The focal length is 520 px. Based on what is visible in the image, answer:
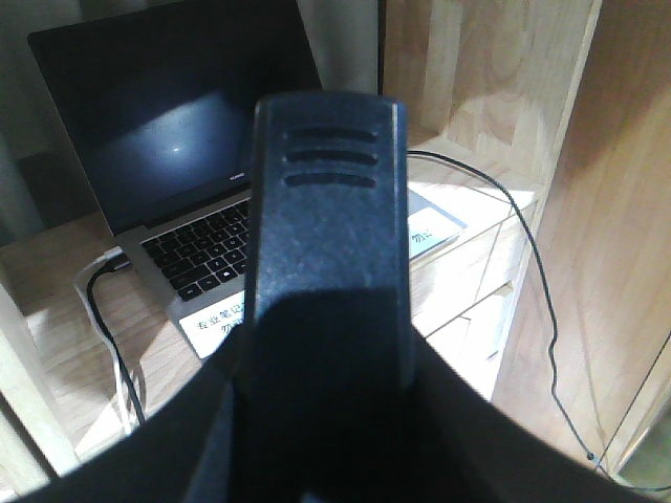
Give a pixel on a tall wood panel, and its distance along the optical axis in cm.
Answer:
(619,210), 63.4 cm

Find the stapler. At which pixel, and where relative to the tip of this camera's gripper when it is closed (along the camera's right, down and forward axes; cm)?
(326, 210), offset (0.1, -3.4, -2.4)

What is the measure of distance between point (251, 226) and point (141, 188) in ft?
1.728

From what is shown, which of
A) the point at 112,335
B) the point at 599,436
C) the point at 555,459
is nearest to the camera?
the point at 555,459

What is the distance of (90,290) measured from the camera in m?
0.510

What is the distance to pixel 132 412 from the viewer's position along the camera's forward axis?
0.410 m

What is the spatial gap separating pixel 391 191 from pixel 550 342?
2.660 ft

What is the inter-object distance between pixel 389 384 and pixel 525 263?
70.4 centimetres

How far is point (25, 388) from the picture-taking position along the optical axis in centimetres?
33.3

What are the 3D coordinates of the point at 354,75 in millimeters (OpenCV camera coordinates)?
(60, -281, 949)

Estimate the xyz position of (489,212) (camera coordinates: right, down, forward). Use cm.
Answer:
(20.0, -2.0, 61.9)

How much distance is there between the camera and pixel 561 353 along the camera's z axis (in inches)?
31.95

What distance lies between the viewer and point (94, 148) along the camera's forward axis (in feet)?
1.822

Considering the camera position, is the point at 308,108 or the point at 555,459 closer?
the point at 555,459

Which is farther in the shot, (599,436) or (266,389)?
(599,436)

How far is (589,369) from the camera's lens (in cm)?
79.4

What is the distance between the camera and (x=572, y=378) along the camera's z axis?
0.826 meters

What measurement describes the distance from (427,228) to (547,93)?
0.216 metres

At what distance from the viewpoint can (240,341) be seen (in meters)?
0.095
